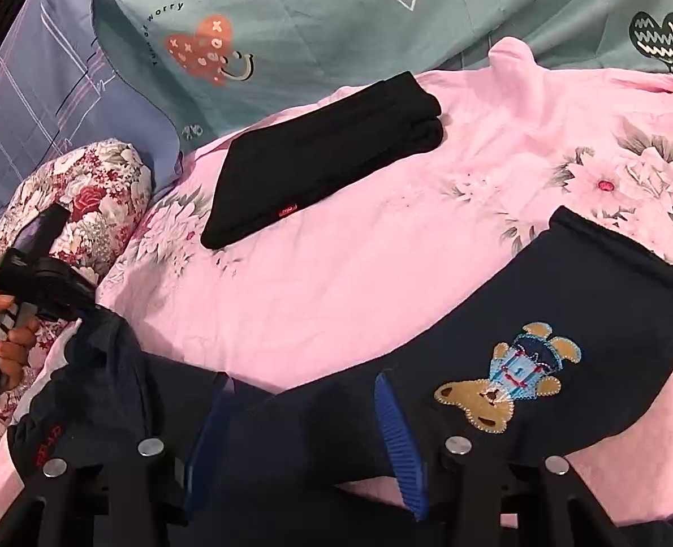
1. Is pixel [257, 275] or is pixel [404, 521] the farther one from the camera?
pixel [257, 275]
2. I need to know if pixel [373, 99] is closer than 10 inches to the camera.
no
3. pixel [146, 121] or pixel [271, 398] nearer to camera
pixel [271, 398]
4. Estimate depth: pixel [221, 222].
14.7 inches
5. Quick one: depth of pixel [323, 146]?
14.4 inches
